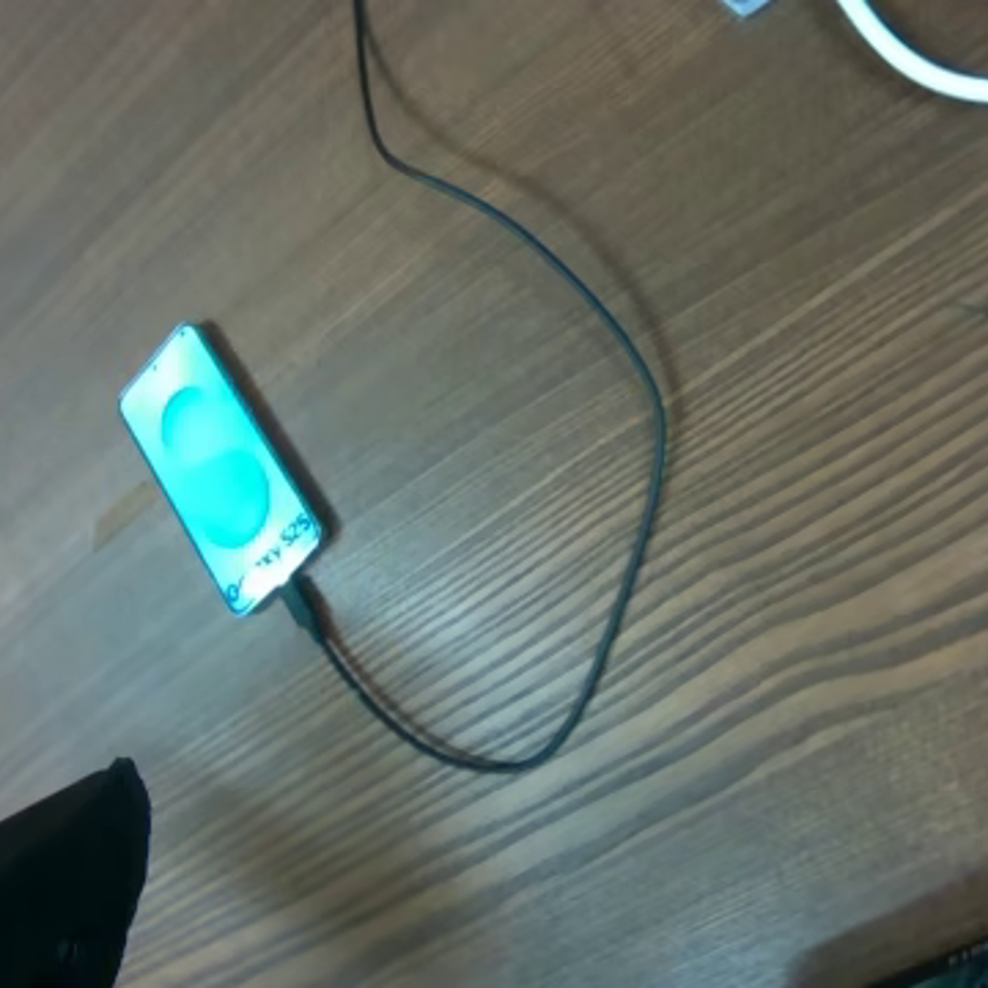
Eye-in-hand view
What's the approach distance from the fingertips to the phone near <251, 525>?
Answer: 0.319 metres
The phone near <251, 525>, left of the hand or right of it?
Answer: left
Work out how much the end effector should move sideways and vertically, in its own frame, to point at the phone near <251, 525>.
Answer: left: 0.162 metres, down: 0.126 metres
